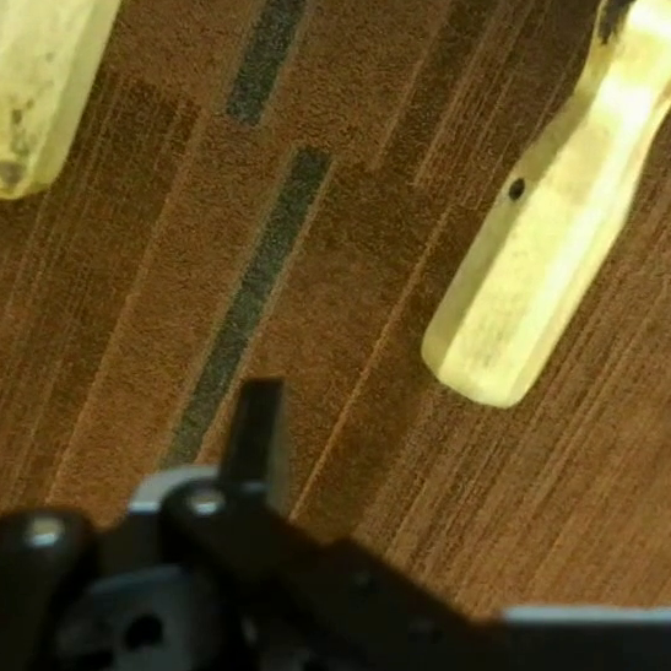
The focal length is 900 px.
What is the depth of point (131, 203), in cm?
102.0
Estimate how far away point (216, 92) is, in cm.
100.3
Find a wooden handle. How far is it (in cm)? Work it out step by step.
Pixel: (558, 212)
Opposite edges: (520, 160), (625, 218)
Span in pixels = sqrt((625 - 520)^2 + (218 - 160)^2) = 120 px
Real span: about 3.3 cm
Depth = focal length * real span / span in pixels = 900 * 3.3 / 120 = 24.8 cm
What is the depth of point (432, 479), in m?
1.272
